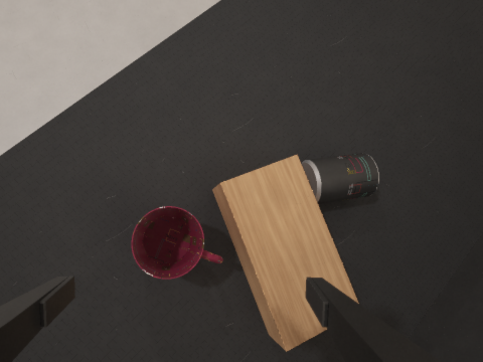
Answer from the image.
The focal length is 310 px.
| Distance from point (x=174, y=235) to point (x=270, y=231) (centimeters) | 14.7 centimeters |
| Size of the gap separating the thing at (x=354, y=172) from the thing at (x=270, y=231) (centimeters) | 0.7 centimeters |
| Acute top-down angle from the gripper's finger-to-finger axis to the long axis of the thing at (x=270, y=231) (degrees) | 68° |
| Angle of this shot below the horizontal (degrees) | 73° |
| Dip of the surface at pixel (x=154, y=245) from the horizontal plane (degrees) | 0° |
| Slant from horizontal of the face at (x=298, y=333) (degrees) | 0° |
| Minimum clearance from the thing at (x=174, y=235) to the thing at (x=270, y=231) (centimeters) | 3.4 centimeters |
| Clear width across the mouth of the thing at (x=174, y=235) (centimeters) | 8.4 centimeters |
